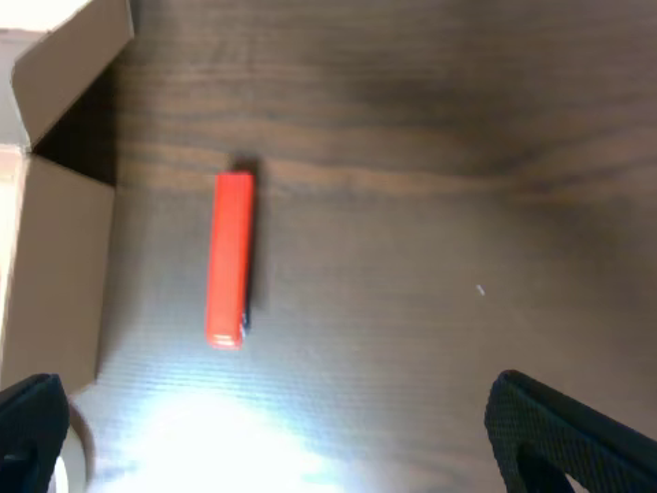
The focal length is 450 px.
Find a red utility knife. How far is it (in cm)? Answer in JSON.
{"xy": [233, 193], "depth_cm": 26.5}
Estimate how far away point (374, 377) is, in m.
0.28
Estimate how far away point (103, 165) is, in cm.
30.3
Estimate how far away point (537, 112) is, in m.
0.28
